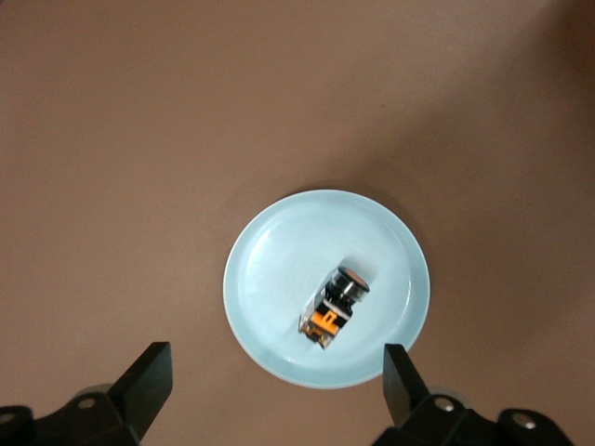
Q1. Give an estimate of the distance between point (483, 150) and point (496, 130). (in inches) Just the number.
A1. 0.8

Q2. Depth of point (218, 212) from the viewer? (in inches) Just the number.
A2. 13.1

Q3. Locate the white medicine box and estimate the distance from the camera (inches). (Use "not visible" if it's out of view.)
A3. not visible

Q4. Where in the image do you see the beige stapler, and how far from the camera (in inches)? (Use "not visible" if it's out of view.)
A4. not visible

